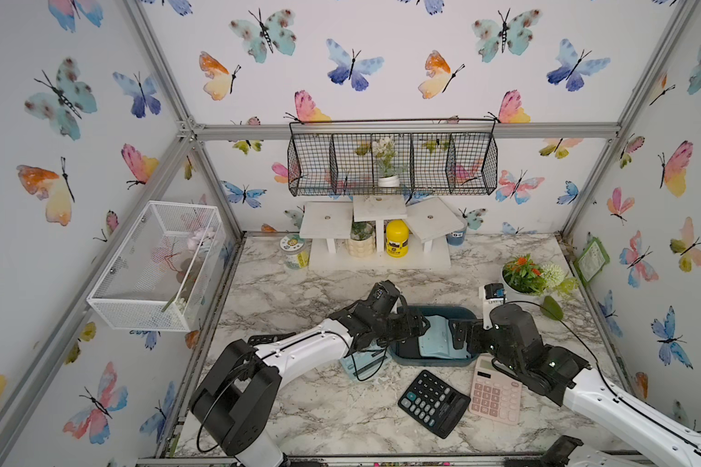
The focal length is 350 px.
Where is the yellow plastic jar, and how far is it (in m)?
(397, 230), 1.077 m
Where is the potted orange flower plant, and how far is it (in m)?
(547, 279), 0.919 m
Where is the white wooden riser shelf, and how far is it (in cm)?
(391, 233), 108.7 cm
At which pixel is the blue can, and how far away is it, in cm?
(454, 238), 117.9 cm
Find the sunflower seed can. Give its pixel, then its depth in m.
(295, 249), 1.077 m
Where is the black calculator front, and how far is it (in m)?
(435, 404), 0.836 m
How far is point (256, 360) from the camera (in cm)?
48.1
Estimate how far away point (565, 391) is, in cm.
53.2
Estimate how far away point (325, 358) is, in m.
0.577
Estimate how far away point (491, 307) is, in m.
1.045
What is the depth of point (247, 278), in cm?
111.1
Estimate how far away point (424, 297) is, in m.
1.064
